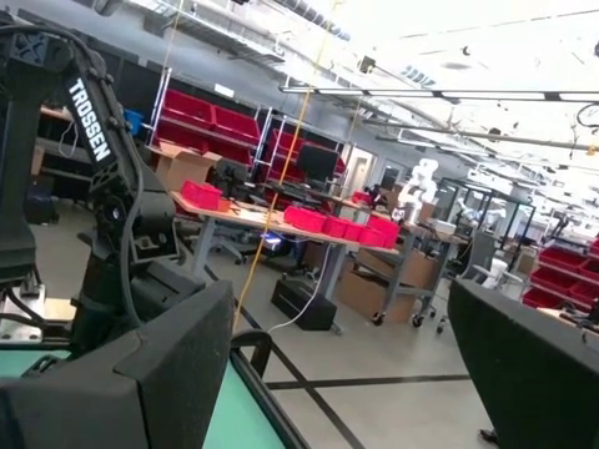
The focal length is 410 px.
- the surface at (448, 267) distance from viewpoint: 3.953 m
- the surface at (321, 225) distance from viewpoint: 2.802 m
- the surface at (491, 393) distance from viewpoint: 0.086 m
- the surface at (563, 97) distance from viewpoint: 3.712 m
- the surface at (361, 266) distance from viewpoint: 3.734 m
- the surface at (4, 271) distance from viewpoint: 0.497 m
